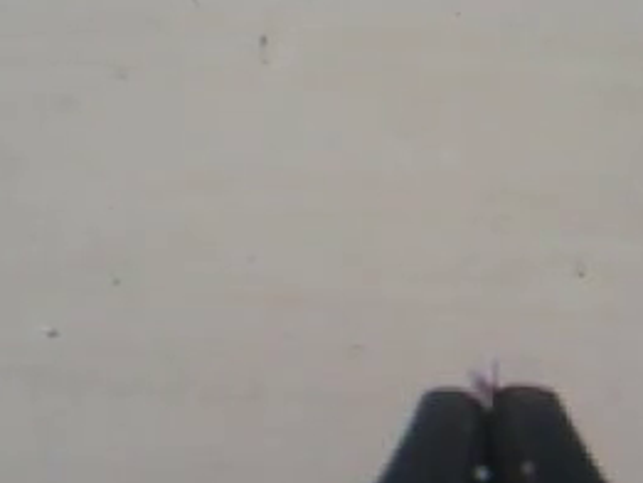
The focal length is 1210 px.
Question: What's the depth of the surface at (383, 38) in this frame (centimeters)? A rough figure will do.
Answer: 51 centimeters.

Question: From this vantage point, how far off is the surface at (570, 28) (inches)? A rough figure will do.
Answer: 20 inches.

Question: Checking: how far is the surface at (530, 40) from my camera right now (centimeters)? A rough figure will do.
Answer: 51 centimeters.

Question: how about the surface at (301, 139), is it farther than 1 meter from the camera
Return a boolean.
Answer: False

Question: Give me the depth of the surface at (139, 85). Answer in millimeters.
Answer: 487 millimeters.

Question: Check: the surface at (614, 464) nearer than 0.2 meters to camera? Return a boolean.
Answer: False

